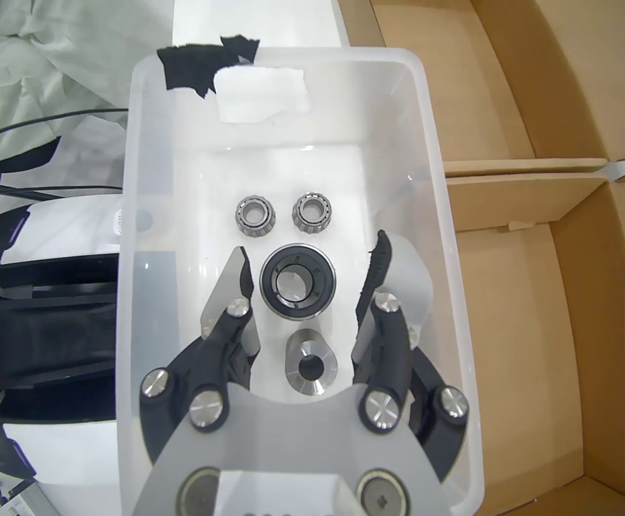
(1) Determine the physical width of the small silver roller bearing seen at (255, 215). (in cm) Reply in plain English.
Solution: Looks like 3.6 cm.
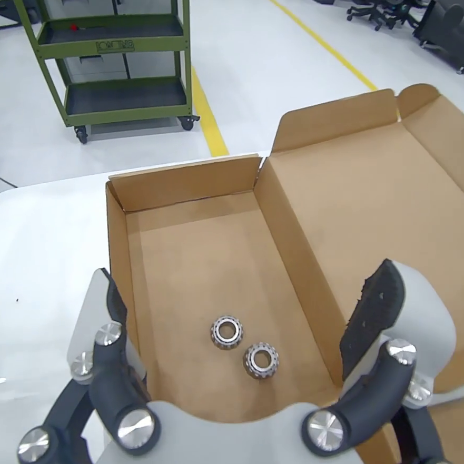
(2) Determine the physical width of the metal roller bearing seen at (226, 343). (in cm) Reply in plain English.
Solution: Looks like 3.6 cm.
